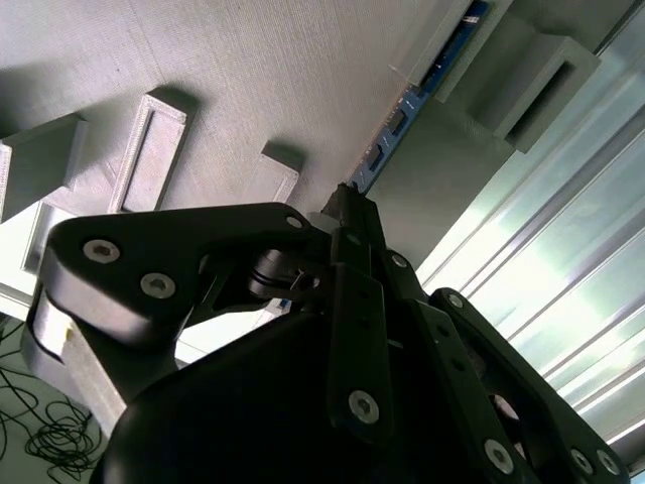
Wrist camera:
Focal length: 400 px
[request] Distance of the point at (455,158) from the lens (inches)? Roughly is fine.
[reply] about 6 inches
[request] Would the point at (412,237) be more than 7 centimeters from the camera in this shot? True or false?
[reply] true
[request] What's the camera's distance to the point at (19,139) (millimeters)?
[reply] about 131 millimeters
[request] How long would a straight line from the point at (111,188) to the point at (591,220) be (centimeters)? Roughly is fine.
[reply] about 22 centimeters
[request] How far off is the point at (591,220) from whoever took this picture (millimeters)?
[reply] about 183 millimeters
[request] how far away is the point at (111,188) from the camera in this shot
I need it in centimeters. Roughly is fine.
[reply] about 18 centimeters
